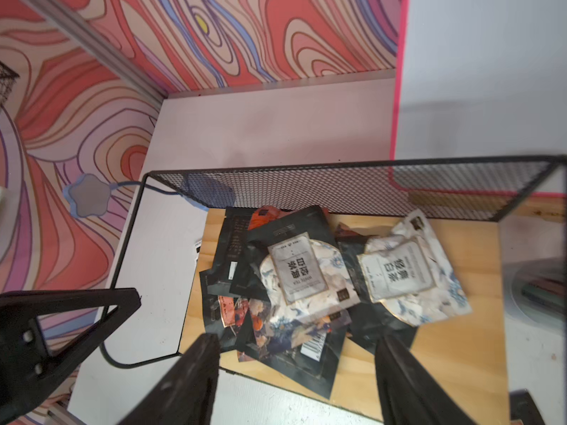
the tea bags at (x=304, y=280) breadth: 3 inches.
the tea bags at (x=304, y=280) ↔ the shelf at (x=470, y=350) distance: 5 inches.
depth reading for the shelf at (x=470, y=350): 7 inches.
